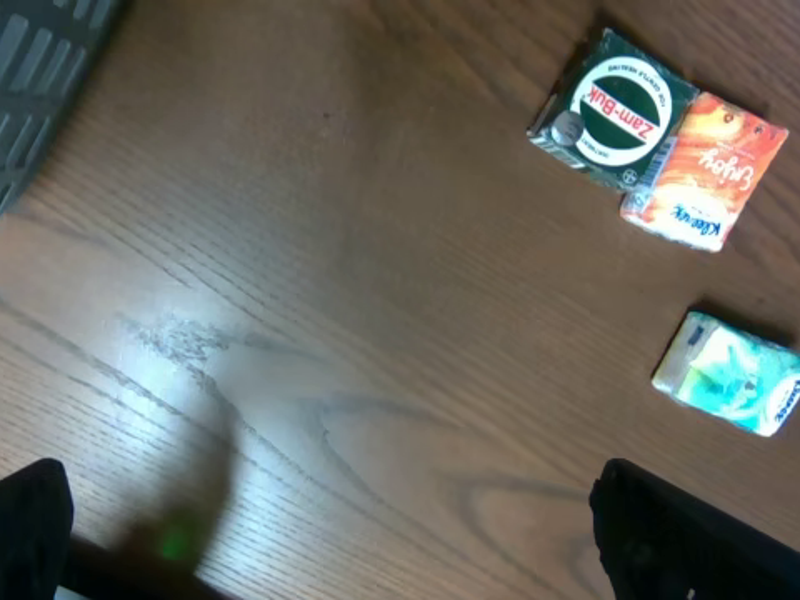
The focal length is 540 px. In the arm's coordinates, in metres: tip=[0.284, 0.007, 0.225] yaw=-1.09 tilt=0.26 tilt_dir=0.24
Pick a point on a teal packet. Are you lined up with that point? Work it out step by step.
Teal packet: at (729, 374)
Going straight down, the gripper lands at: (301, 277)
Error right in the picture ≈ 0.253 m
Error up in the picture ≈ -0.052 m
Picture right, in the arm's axes = (cos(yaw), sin(yaw)) = (cos(-1.09), sin(-1.09)) = (0.462, -0.887)
Picture up, in the arm's axes = (-sin(yaw), cos(yaw)) = (0.887, 0.462)
Move = error right × picture right + error up × picture up = 0.253 × (0.462, -0.887) + (-0.052) × (0.887, 0.462) = (0.071, -0.248) m
New position = tip + move = (0.284, 0.007) + (0.071, -0.248) = (0.355, -0.241) m
Length of the move = √(0.071² + (-0.248)²) = 0.258 m
Lined up (within 0.02 m)? 0.258 ≥ 0.02, so no
